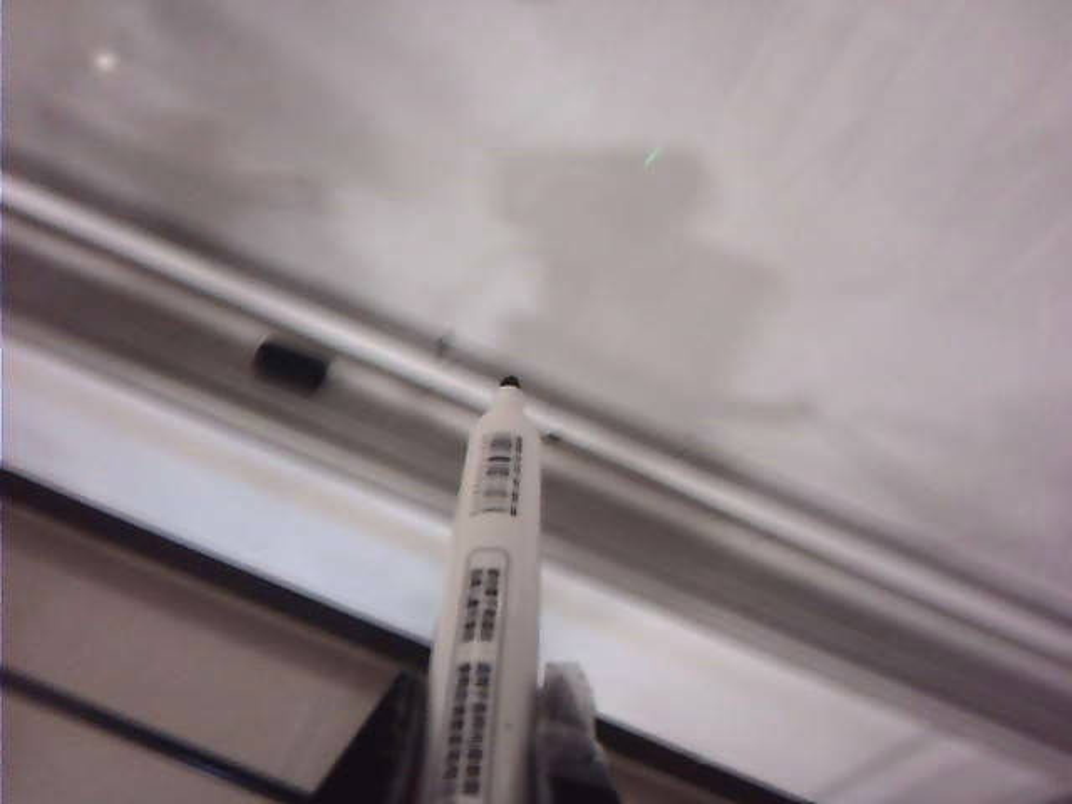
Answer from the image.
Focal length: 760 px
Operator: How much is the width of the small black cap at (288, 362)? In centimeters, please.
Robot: I'd estimate 2.1cm.
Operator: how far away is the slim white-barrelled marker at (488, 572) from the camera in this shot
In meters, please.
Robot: I'd estimate 0.111m.
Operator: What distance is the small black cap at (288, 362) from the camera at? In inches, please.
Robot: 14.9in or so.
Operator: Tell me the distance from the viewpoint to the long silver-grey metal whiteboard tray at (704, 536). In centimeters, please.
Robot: 39.9cm from the camera.
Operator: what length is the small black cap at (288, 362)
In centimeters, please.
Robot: I'd say 3.6cm.
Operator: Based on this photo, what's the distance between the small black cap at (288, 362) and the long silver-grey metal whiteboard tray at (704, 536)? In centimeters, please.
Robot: Straight line: 23.0cm.
